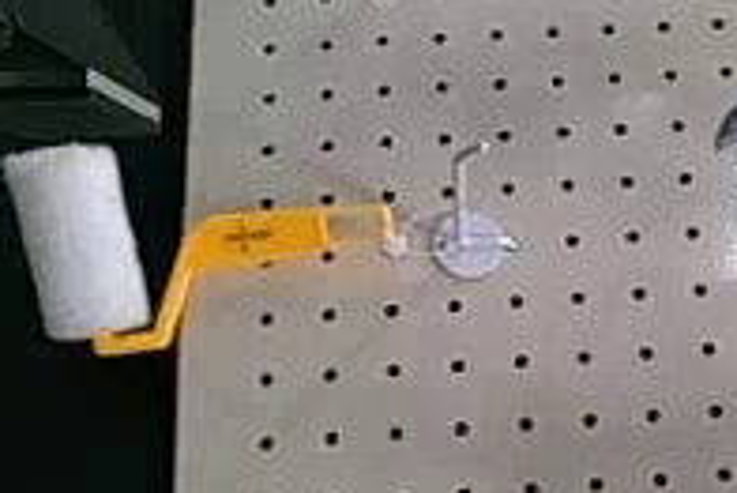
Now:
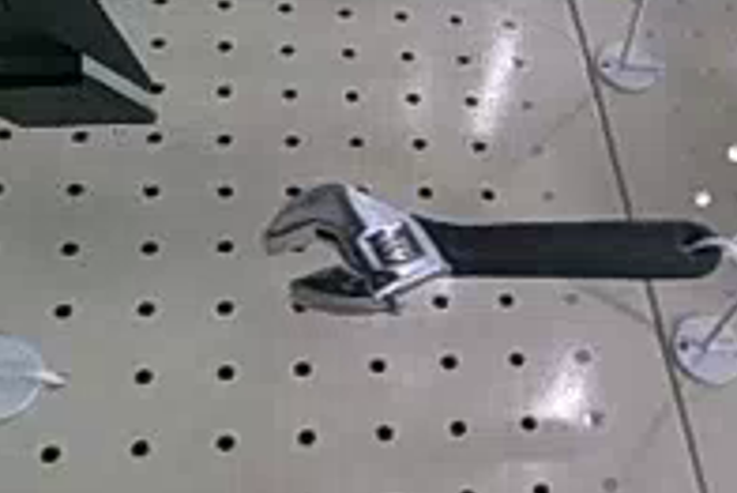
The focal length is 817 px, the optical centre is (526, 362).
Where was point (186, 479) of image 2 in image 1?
[613, 322]
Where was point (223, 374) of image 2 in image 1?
[632, 238]
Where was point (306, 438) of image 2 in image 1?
[700, 291]
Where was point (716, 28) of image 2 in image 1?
out of view
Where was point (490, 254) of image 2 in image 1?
out of view
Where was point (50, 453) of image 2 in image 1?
[517, 301]
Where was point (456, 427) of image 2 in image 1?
out of view
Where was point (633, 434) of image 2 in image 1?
out of view
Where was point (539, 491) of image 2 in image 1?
out of view
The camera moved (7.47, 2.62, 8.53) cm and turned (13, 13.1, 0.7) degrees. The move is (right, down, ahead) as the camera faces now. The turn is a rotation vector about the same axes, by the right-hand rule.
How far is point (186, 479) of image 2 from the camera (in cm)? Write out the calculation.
Same point in image 1: (613, 322)
Lens distortion: small
With the camera's turn undone = (613, 322) rotated by (-13, -13.1, -0.7) degrees = (425, 510)
Disparity in x = 425 - 186 = 239 px
Pixels from centre = 425 - 526 = -101 px
Depth = (focal length * move right - pixels from centre * move ahead) / disparity = (817 * 7.47 - (-101) * 8.53) / 239 = (6102.99 - (-861.53)) / 239 = 6964.52 / 239 = 29.1 cm
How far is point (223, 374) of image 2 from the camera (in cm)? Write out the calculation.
Same point in image 1: (632, 238)
Lens distortion: small
With the camera's turn undone = (632, 238) rotated by (-13, -13.1, -0.7) degrees = (443, 425)
Disparity in x = 443 - 223 = 220 px
Pixels from centre = 443 - 526 = -83 px
Depth = (focal length * move right - pixels from centre * move ahead) / disparity = (817 * 7.47 - (-83) * 8.53) / 220 = (6102.99 - (-707.99)) / 220 = 6810.98 / 220 = 31.0 cm
